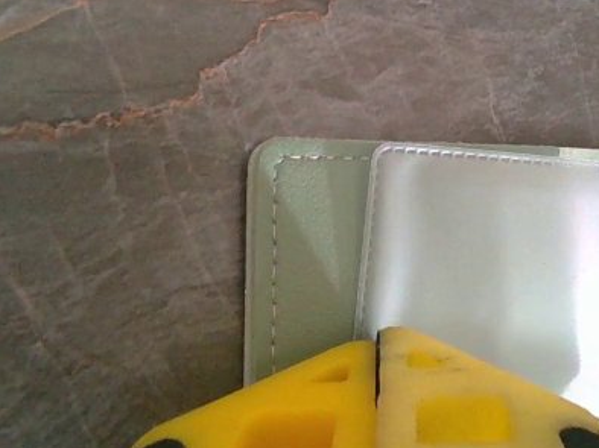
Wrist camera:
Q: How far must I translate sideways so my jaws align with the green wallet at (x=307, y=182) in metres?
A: Best guess: 0.013 m left.
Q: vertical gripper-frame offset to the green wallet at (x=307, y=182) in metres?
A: It's 0.025 m up.
